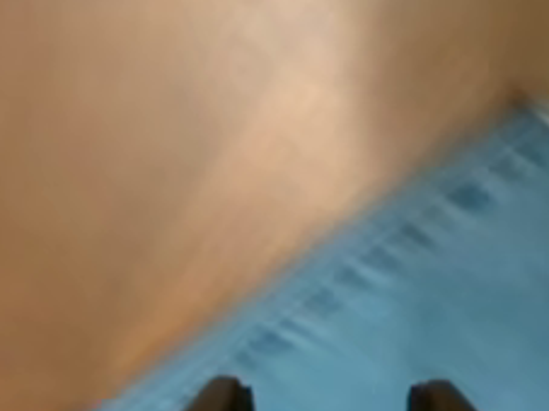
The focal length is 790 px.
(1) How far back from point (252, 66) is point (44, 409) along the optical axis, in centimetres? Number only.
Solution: 5.2
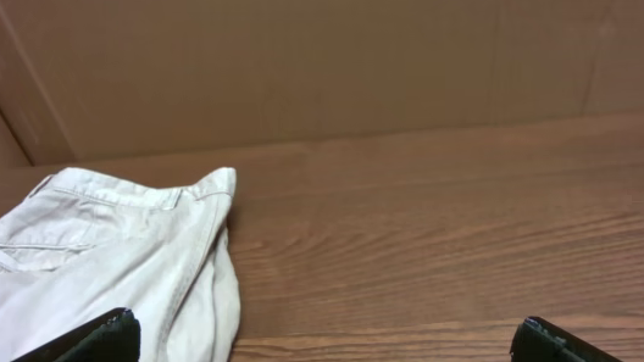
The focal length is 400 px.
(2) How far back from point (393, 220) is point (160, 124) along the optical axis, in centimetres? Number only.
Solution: 21.2
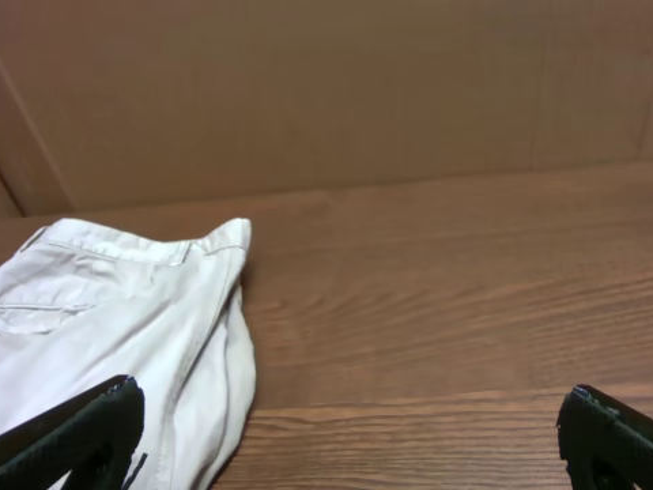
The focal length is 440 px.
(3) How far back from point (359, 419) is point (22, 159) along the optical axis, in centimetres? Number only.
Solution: 35.7
